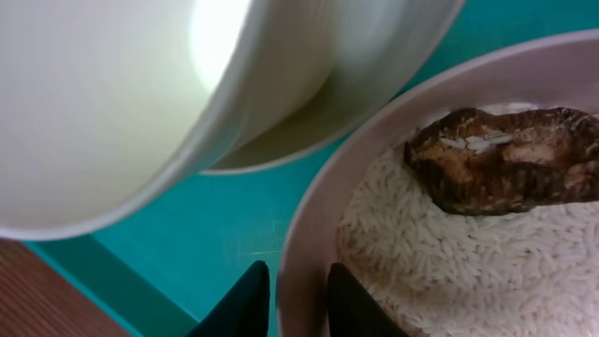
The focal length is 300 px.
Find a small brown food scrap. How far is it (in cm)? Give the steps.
Pixel: (506, 160)
Opposite edges: (501, 114), (501, 214)
Apparent span = 214 − 114 = 100 px
Actual span ≈ 3.0 cm
Distance = focal length × actual span / apparent span = 300 × 3.0 / 100 = 9.0 cm
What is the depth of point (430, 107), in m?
0.09
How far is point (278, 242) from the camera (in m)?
0.13
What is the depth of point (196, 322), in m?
0.14
